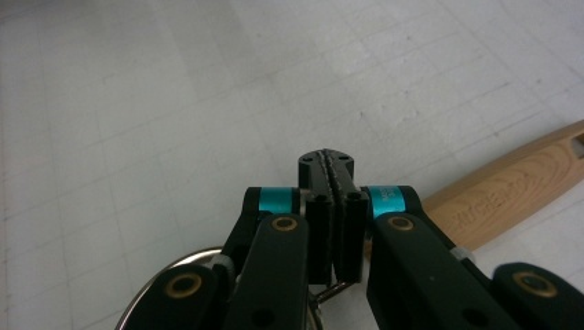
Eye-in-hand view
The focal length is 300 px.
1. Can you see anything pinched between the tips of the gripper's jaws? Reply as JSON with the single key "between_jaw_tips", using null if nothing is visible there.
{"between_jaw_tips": null}
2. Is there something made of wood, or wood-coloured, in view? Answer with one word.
Yes
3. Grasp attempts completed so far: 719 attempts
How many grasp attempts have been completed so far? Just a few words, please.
719 attempts
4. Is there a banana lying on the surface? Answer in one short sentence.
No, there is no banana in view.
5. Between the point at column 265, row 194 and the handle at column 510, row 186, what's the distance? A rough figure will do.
Roughly 96 millimeters.
